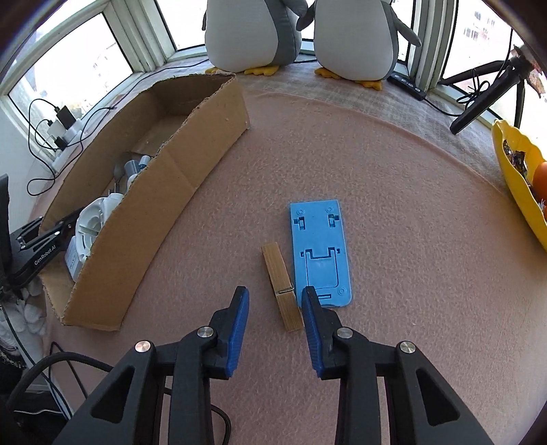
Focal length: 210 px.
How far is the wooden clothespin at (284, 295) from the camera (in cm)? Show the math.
Physical size ≈ 5.9 cm
Endpoints: (268, 243), (296, 330)
Size in pixels = √((296 − 268)² + (330 − 243)²) = 91 px
Depth = focal length × physical size ÷ size in pixels = 210 × 5.9 ÷ 91 = 13.6 cm
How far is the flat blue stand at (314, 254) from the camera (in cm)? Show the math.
Physical size ≈ 3.7 cm
Endpoints: (293, 256), (346, 252)
Size in pixels = √((346 − 293)² + (256 − 252)²) = 53 px
Depth = focal length × physical size ÷ size in pixels = 210 × 3.7 ÷ 53 = 14.7 cm
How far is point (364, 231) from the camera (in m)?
0.148
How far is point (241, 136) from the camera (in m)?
0.204
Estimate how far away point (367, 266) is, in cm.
13.8
